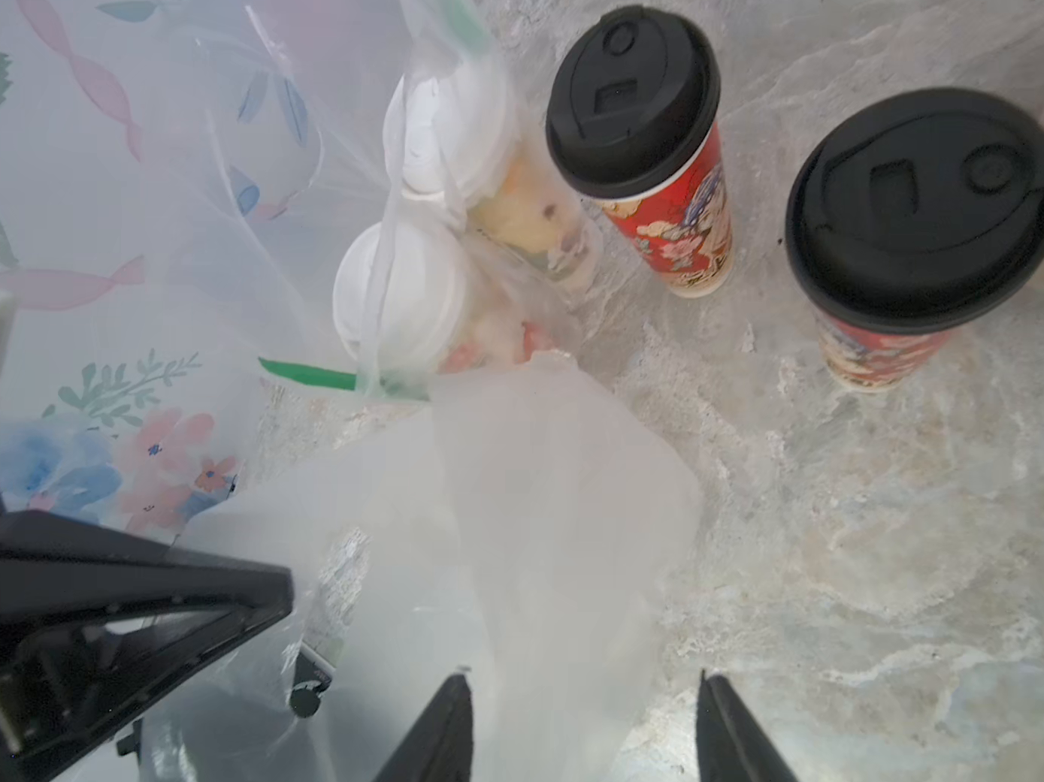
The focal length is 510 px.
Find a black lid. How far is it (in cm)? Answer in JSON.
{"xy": [924, 206], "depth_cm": 17.8}
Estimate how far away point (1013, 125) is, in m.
0.171
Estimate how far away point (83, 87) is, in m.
0.451
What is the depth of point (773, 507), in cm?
35.0
